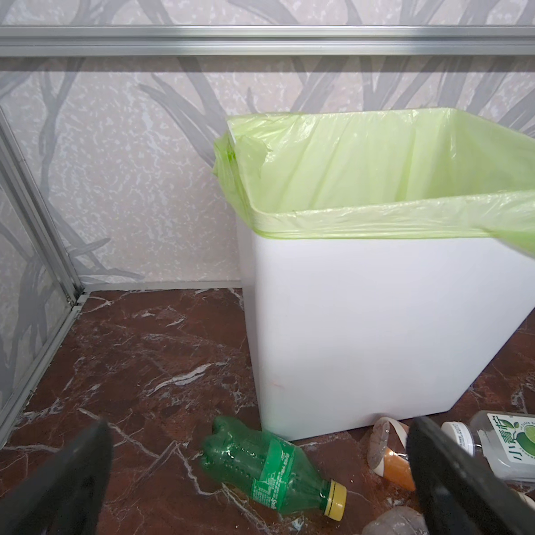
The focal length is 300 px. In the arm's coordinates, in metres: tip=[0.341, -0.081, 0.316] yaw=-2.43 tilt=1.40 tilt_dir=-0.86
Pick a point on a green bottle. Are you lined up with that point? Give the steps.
Green bottle: pixel (265, 467)
Where the gripper would land, going straight down: below the image
Offset right in the image ≈ 0.011 m
Offset up in the image ≈ 0.091 m
Image right, in the arm's axes = (cos(yaw), sin(yaw)) = (cos(-2.43), sin(-2.43)) = (-0.757, -0.653)
Image up, in the arm's axes = (-sin(yaw), cos(yaw)) = (0.653, -0.757)
Move = offset right × image right + offset up × image up = 0.011 × (-0.757, -0.653) + 0.091 × (0.653, -0.757) = (0.051, -0.076) m
Target = tip + move = (0.341, -0.081) + (0.051, -0.076) = (0.392, -0.157) m
Distance to move = √(0.051² + (-0.076)²) = 0.092 m
Lined up (within 0.02 m)? 0.092 ≥ 0.02, so no
